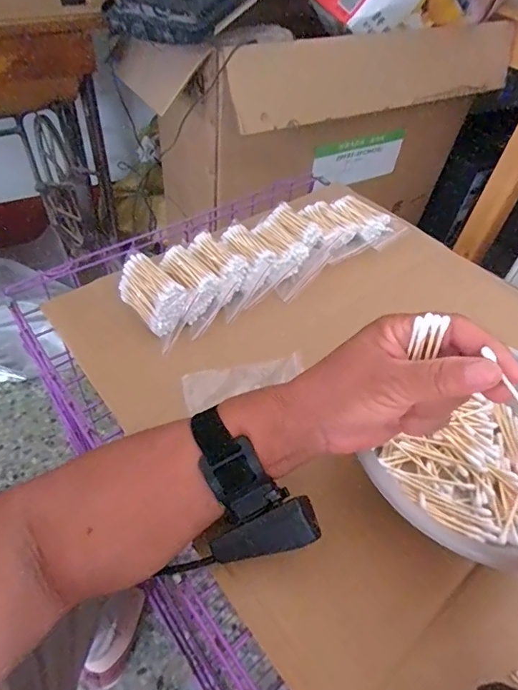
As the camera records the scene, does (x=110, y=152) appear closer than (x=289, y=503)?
No

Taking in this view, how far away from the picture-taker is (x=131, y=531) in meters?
0.292

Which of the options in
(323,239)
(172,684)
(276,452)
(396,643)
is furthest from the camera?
(172,684)

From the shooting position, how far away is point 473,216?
127.3 cm

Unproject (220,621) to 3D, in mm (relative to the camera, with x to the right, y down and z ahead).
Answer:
(-69, 490, 804)

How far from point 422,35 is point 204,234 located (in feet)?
2.573

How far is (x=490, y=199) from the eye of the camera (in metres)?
1.219

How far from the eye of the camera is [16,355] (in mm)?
1047

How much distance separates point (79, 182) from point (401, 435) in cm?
92.8

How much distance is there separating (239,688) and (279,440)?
0.685 meters

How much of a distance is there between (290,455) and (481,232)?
122.9cm

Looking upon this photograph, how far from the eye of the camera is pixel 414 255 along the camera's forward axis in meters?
0.584

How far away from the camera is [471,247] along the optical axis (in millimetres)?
1325

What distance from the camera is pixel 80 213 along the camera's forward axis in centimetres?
107.8

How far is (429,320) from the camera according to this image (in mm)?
259

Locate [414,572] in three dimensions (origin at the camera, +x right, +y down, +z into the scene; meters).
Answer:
(0.116, 0.169, 0.338)

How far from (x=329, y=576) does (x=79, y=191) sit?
0.984 metres

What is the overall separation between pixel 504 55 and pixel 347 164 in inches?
17.13

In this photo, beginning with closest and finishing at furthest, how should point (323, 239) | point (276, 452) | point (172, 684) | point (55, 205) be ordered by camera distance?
point (276, 452), point (323, 239), point (172, 684), point (55, 205)

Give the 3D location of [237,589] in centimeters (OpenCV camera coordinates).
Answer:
(-1.7, 18.7, 34.5)

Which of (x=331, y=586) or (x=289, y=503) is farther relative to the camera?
(x=331, y=586)

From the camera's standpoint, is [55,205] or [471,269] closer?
[471,269]

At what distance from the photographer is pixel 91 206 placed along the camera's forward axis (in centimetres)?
108.7
